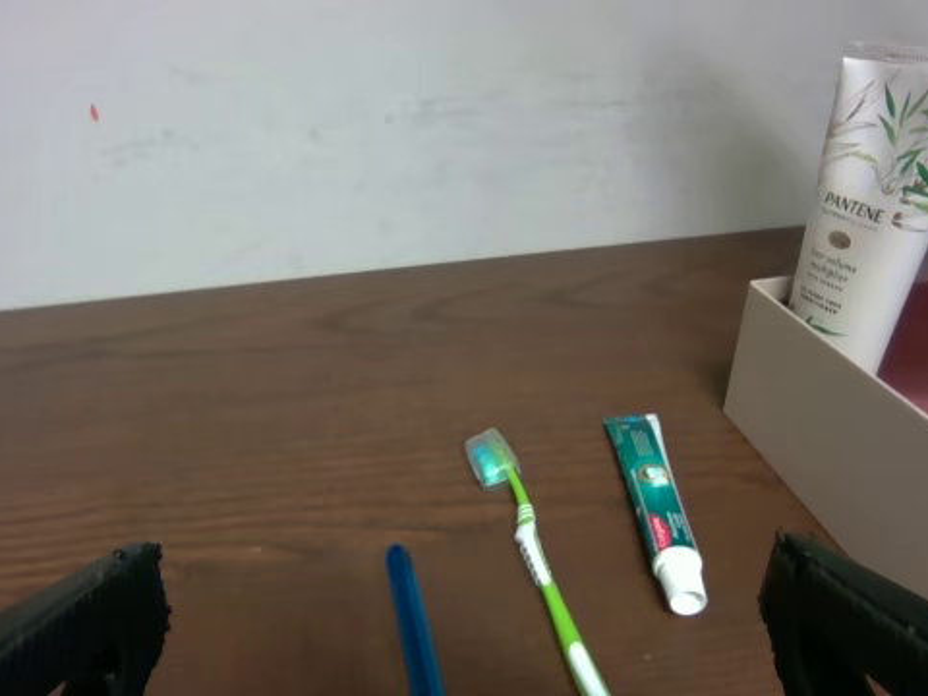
[INFO] lateral move to align with the small toothpaste tube near (633, 432): right: 11 cm
[INFO] up-down alignment to the white Pantene tube near (917, 93), tool frame: up: 5 cm
[INFO] the toothbrush near (492, 457) lateral side: right
